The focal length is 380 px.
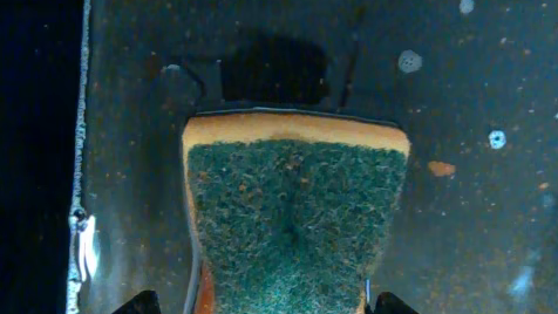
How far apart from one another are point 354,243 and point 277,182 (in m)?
0.023

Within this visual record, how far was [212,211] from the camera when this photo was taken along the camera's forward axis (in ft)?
0.272

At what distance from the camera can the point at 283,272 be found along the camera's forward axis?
0.087 metres

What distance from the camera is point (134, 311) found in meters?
0.077

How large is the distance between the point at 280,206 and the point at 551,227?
0.091m

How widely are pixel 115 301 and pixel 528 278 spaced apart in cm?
13.3

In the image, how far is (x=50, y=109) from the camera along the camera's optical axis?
9.6 cm

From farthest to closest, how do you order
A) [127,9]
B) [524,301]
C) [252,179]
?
1. [524,301]
2. [127,9]
3. [252,179]

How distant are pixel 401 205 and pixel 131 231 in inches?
3.26

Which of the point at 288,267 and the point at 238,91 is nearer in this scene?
the point at 288,267

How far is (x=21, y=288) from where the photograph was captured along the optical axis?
3.74 inches

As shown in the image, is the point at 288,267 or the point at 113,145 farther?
the point at 113,145

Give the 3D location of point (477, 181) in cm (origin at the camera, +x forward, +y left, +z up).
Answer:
(11.5, -5.9, -0.7)

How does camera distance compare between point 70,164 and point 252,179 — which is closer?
point 252,179

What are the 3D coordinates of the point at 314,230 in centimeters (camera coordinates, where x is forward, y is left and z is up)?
(8.5, -0.8, -1.7)

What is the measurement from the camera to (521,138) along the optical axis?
11.3 cm

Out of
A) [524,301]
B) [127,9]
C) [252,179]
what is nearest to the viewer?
[252,179]

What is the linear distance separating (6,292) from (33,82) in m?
0.052

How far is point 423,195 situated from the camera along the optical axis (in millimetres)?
115

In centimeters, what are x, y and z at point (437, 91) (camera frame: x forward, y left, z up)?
(10.9, -4.4, 1.8)

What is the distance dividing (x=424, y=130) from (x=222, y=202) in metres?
0.064

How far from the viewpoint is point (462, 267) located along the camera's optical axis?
0.120 meters

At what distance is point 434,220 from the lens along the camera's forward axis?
117 mm
